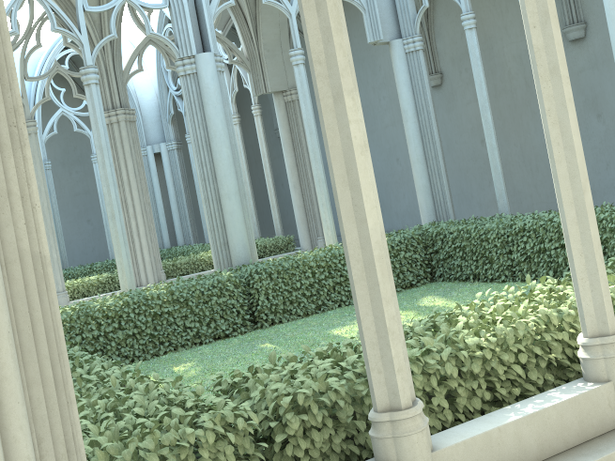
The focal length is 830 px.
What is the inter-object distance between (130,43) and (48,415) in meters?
25.5

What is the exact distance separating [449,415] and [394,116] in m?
18.3

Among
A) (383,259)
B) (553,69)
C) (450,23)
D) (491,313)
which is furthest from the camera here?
(450,23)

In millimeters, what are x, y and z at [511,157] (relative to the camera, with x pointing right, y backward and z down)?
(4541, -18409, -1632)

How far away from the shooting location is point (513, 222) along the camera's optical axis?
1108 cm

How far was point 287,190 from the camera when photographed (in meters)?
28.1

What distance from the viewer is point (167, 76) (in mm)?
24458

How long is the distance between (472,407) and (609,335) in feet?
2.53

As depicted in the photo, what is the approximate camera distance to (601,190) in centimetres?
1637

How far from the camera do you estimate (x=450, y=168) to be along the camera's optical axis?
20.4 meters

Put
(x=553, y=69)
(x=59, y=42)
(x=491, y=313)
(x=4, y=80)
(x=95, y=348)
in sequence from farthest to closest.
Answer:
1. (x=59, y=42)
2. (x=95, y=348)
3. (x=491, y=313)
4. (x=553, y=69)
5. (x=4, y=80)

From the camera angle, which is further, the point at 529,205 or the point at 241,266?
the point at 529,205

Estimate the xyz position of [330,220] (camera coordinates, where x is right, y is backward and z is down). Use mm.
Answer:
(372, -13189, -167)

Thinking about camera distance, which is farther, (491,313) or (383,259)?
(491,313)

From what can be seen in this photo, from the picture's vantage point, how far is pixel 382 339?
11.7 ft

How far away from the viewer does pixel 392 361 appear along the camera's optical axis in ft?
11.6

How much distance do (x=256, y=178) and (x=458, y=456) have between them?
26682mm

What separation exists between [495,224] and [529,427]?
7.90 meters

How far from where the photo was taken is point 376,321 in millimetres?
3561

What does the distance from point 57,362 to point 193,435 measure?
0.83m

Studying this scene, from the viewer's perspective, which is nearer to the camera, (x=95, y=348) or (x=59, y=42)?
(x=95, y=348)

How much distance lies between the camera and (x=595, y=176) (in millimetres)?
16417

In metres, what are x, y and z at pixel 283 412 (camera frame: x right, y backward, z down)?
(-0.11, -3.79, 0.81)
